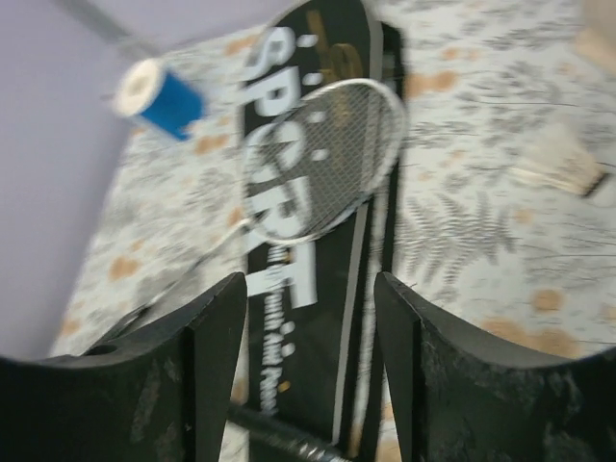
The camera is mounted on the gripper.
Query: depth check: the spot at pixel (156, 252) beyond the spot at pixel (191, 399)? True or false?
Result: True
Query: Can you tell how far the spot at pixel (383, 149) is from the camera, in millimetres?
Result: 441 mm
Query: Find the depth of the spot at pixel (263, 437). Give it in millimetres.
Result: 375 mm
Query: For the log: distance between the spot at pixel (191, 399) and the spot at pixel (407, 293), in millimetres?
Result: 69 mm
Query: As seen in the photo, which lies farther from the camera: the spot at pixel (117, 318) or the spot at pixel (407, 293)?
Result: The spot at pixel (117, 318)
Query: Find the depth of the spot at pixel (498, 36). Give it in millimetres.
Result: 424 mm
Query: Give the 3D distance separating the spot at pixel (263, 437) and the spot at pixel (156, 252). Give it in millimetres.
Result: 364 mm
